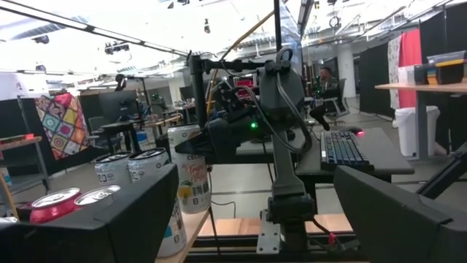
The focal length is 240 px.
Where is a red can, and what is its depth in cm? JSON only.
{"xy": [54, 204], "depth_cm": 30.2}
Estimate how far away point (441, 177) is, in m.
0.416
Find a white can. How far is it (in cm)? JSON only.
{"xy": [193, 185], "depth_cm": 40.3}
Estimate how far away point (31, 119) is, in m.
4.518
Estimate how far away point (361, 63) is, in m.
5.044
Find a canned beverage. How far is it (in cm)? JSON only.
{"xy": [147, 161], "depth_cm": 32.5}
